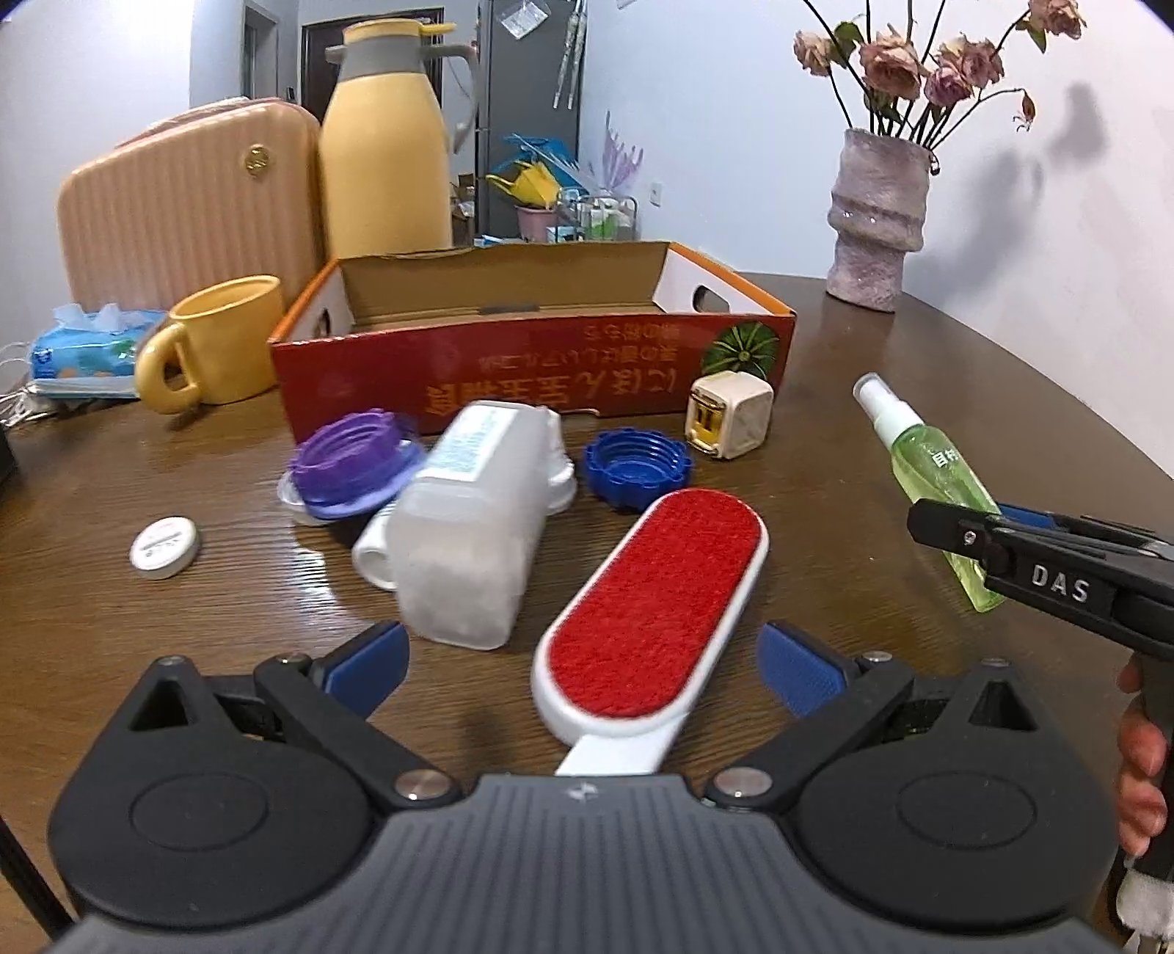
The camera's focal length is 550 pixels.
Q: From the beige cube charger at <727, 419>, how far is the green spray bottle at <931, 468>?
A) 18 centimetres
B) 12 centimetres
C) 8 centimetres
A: B) 12 centimetres
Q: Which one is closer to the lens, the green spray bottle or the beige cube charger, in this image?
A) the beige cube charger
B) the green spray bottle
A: B) the green spray bottle
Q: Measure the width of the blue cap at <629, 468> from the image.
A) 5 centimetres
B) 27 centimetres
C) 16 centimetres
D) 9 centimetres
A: A) 5 centimetres
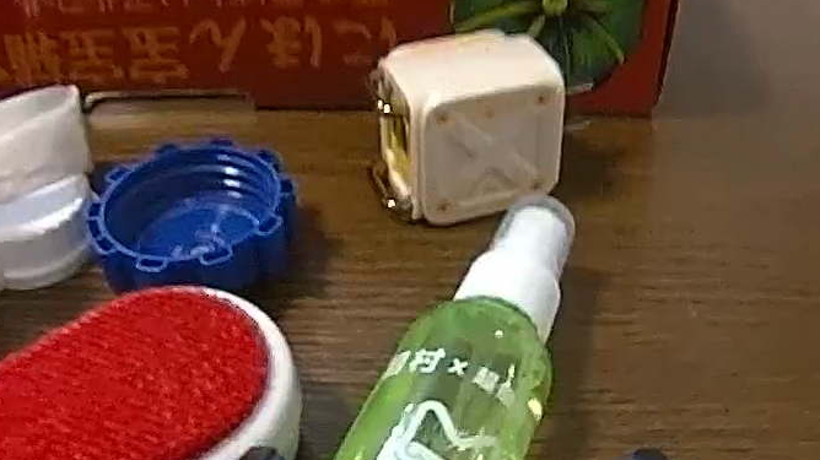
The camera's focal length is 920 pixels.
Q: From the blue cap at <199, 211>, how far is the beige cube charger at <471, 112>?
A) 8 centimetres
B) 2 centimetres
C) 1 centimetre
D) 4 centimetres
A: A) 8 centimetres
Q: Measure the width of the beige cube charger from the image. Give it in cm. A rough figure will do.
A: 5 centimetres
